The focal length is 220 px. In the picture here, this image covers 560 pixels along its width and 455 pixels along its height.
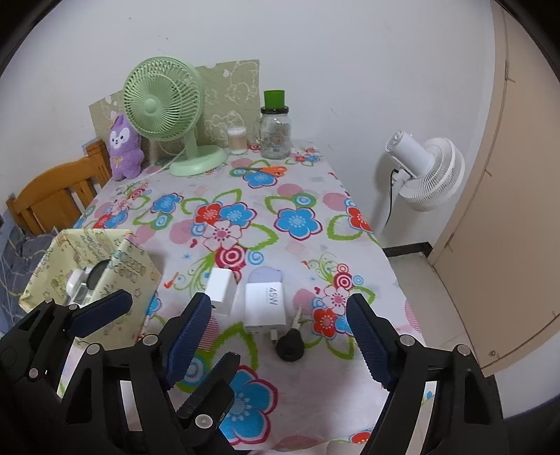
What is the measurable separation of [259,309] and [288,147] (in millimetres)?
456

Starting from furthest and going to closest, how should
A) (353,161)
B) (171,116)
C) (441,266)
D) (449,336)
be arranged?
(441,266), (449,336), (353,161), (171,116)

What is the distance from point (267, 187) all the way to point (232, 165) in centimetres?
15.2

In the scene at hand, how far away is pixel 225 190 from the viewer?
44.8 centimetres

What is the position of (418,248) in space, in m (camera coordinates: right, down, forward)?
(0.917, 0.058, 1.199)

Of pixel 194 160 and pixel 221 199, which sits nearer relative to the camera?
pixel 221 199

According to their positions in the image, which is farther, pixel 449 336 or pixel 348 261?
pixel 449 336

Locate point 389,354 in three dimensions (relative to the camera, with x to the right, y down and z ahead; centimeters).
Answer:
(4.2, 4.3, 6.5)

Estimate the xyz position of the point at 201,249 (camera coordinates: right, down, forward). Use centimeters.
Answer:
(-12.1, 1.6, 32.5)

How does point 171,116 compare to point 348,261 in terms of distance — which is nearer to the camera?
point 348,261

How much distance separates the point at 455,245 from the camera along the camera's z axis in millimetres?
933

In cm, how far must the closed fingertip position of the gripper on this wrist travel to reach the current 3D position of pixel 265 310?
10.8

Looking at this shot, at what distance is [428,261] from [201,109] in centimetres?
147.2

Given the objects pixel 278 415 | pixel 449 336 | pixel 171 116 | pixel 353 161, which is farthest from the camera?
pixel 449 336

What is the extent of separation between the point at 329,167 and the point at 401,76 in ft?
1.572

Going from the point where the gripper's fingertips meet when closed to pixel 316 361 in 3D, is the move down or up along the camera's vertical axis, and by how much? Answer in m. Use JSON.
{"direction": "down", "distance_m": 0.097}

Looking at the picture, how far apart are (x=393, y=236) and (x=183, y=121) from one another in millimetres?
1131

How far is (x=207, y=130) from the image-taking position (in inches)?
23.39

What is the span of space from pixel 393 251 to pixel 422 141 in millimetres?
704

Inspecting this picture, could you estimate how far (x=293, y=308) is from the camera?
0.841ft

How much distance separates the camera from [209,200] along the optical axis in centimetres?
42.4

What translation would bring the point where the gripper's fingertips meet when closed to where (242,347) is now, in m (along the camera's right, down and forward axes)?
(-0.042, 0.085, 0.092)

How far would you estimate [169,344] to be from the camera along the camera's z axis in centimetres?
7.0

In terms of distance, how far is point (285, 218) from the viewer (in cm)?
37.5

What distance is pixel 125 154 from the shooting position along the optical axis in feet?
1.609

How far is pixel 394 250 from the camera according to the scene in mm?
1176

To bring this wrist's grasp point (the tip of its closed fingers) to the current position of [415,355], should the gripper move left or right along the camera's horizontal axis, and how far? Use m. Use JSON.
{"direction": "right", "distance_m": 0.051}
